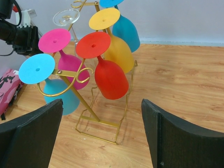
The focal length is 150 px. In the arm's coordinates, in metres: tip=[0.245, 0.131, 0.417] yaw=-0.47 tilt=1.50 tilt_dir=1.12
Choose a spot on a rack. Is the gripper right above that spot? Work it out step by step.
Rack: at (79, 96)
Going straight down, the gripper lands at: (139, 163)
Error right in the picture ≈ -0.113 m
Error up in the picture ≈ 0.123 m
Picture right, in the arm's axes = (cos(yaw), sin(yaw)) = (cos(-0.47), sin(-0.47)) = (0.892, -0.453)
Picture up, in the arm's axes = (-sin(yaw), cos(yaw)) = (0.453, 0.892)
Move = error right · picture right + error up · picture up = -0.113 · (0.892, -0.453) + 0.123 · (0.453, 0.892) = (-0.045, 0.161) m
New position = tip + move = (0.245, 0.131) + (-0.045, 0.161) = (0.200, 0.292) m
Distance to move = √((-0.045)² + 0.161²) = 0.167 m
Lined up (within 0.02 m)? 0.167 ≥ 0.02, so no
